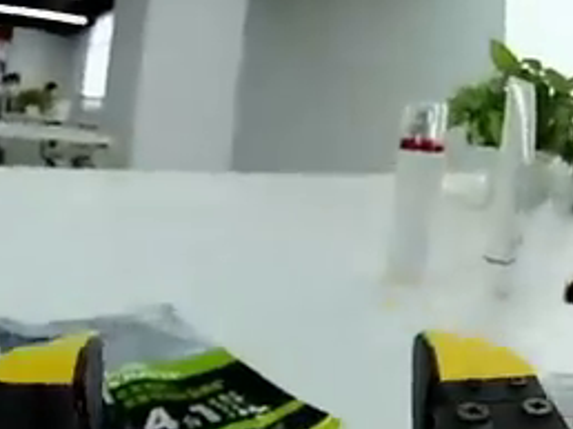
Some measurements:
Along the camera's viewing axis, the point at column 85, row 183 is 71 cm out.
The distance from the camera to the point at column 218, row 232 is 53 cm.
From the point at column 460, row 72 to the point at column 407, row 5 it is 60 cm.
